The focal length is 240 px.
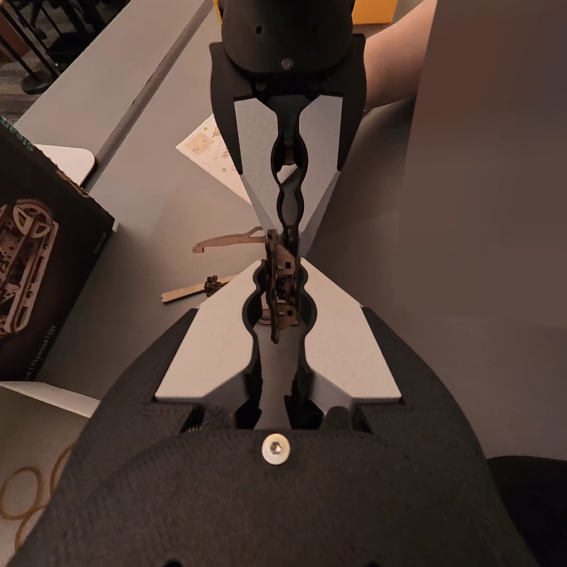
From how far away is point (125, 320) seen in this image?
205 millimetres

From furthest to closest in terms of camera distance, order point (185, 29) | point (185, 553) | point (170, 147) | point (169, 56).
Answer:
point (185, 29), point (169, 56), point (170, 147), point (185, 553)

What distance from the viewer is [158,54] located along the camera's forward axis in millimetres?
375

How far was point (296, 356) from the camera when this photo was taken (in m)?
0.18

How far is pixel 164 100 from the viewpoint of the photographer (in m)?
0.33

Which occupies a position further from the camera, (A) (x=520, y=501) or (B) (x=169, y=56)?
(B) (x=169, y=56)

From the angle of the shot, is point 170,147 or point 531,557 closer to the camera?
point 531,557

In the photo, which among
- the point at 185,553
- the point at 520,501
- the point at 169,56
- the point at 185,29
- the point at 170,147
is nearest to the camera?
the point at 185,553

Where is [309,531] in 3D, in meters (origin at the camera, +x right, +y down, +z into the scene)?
(0.004, 0.042, 0.040)

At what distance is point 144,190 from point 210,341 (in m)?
0.25

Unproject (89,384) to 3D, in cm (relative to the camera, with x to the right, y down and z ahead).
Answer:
(-15.2, 7.9, 18.6)

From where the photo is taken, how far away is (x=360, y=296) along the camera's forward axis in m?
0.20

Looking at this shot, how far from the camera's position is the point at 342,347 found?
0.256 feet

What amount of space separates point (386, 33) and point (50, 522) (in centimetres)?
34.3

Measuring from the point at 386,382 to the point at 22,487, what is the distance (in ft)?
0.82

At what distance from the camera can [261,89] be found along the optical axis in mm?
138

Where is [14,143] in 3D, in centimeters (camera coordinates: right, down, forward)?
(-17.7, -9.2, 15.6)

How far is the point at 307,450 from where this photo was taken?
0.05 meters

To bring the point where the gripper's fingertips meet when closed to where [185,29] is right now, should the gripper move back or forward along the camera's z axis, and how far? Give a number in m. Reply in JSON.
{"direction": "forward", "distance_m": 0.246}

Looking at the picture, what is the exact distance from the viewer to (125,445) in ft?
0.18

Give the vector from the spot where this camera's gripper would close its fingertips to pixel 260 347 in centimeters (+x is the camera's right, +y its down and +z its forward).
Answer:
(-1.7, 6.5, 3.5)

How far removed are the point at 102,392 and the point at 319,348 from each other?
194 mm

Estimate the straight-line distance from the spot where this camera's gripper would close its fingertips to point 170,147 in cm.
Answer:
24.4

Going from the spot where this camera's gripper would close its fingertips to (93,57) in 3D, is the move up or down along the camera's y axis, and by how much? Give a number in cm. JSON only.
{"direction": "up", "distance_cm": 35.3}

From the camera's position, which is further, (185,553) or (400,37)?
(400,37)

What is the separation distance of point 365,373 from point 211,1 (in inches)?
26.39

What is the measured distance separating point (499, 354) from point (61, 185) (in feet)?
1.17
